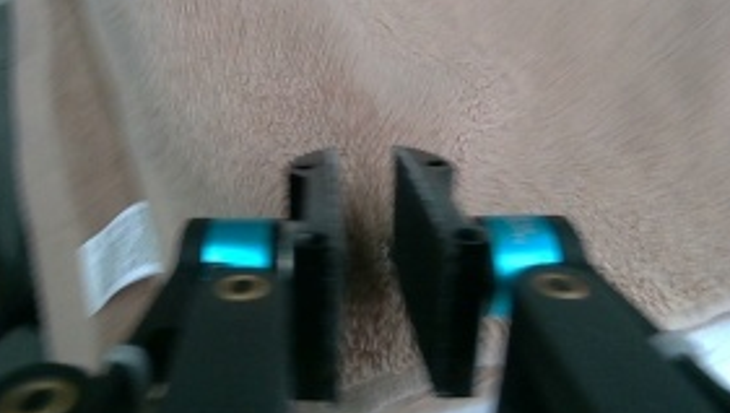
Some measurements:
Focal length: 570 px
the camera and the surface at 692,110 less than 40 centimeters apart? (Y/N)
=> Y
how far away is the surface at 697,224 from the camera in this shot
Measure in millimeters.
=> 223
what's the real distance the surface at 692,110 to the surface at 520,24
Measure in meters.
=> 0.079
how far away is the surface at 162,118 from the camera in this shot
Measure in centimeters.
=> 19.7
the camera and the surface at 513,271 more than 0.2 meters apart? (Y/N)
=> N
